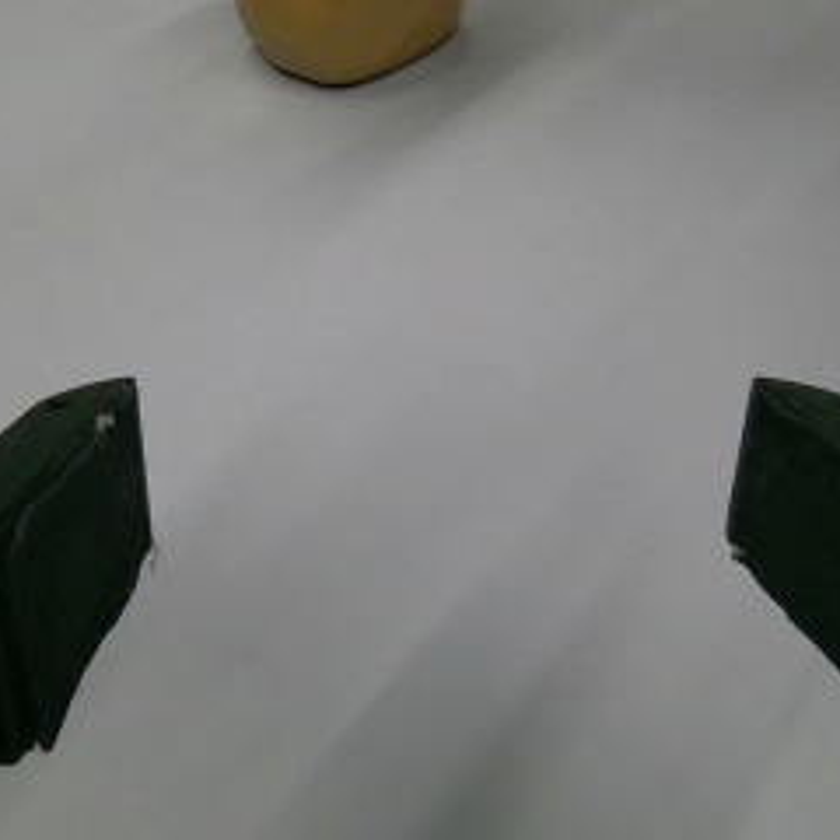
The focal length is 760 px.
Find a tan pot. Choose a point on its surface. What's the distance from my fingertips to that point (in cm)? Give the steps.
Where the fingertips would meet: pixel (456, 433), depth ~ 11.2 cm
Tan pot: pixel (334, 43), depth ~ 25.3 cm
Ahead = object depth - fingertip depth = 25.3 - 11.2 = 14.1 cm
Right of the fingertips ~ -2.8 cm
Down from the fingertips ~ -12.8 cm
Distance = sqrt(ahead**2 + right**2 + down**2) = sqrt(14.1**2 + (-2.8)**2 + (-12.8)**2) = 19.2 cm
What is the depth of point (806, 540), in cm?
8.7
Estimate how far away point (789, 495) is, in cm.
9.0
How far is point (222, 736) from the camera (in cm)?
13.9
